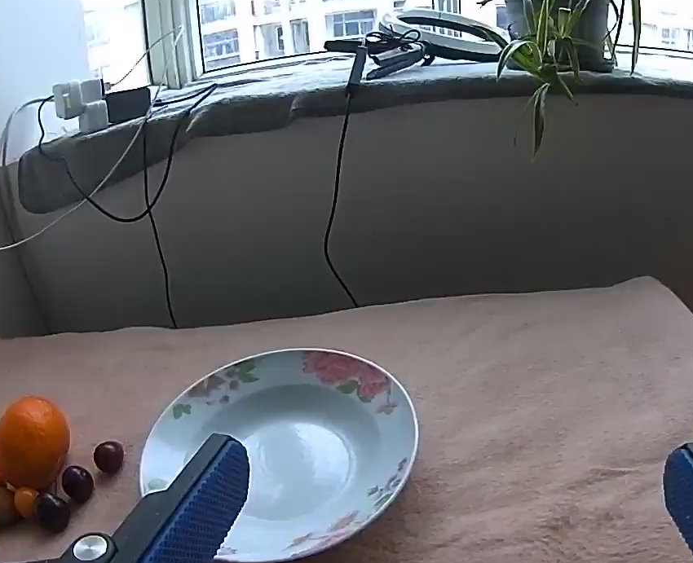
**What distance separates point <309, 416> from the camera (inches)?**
13 in

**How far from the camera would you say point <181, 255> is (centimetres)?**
61 cm

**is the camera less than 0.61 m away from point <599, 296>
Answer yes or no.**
yes

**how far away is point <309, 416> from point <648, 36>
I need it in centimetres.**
141 cm

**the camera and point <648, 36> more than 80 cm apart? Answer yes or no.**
yes

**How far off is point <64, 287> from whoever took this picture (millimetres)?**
661 mm

